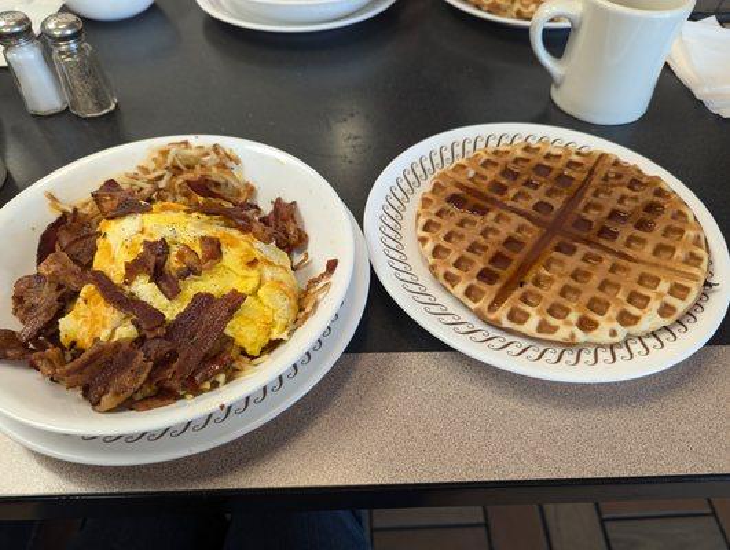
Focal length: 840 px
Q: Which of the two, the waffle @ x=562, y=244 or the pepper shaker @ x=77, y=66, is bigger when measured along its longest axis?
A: the waffle
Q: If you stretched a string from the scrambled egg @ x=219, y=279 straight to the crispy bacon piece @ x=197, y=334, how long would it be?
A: 41 millimeters
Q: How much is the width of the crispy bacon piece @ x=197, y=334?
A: 26 millimeters
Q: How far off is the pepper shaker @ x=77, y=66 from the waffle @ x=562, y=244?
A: 405 millimeters
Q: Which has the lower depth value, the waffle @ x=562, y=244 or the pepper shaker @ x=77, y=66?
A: the waffle
